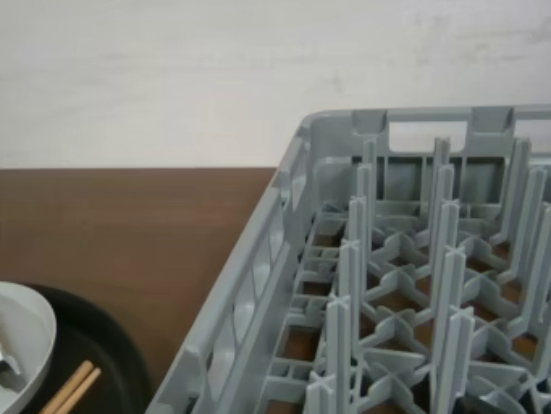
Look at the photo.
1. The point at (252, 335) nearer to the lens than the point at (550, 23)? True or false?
true
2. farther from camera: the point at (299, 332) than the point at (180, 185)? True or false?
false
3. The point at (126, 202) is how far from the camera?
roughly 59.0 cm
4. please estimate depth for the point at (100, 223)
roughly 54.9 cm
